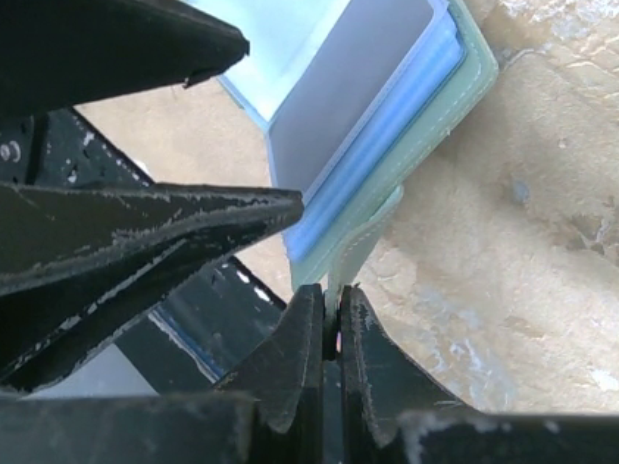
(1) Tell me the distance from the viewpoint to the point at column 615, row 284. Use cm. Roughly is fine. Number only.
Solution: 18
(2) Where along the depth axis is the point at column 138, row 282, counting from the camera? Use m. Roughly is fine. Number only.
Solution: 0.13
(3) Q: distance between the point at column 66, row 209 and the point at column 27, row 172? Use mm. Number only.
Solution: 307
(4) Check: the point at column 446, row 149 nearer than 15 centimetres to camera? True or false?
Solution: False
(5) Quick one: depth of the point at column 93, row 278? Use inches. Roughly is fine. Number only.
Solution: 5
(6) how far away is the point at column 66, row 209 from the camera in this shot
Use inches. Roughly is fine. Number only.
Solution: 4
